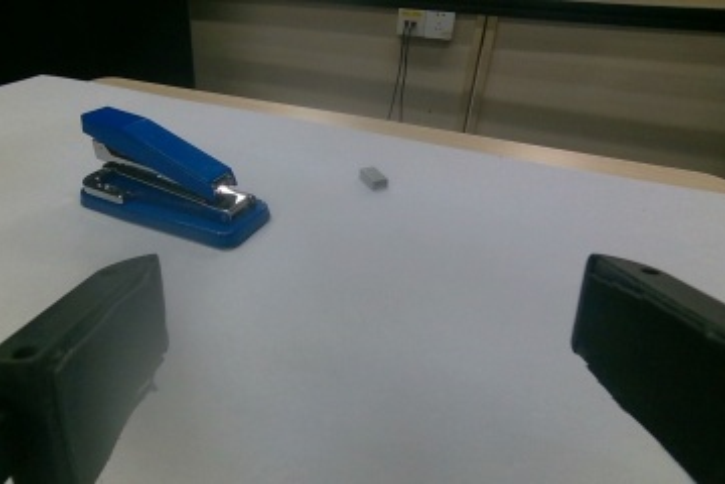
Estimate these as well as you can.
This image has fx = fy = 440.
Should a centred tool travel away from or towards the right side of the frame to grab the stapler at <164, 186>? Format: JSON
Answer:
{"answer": "away from"}
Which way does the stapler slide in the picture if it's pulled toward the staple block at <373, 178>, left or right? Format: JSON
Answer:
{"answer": "right"}
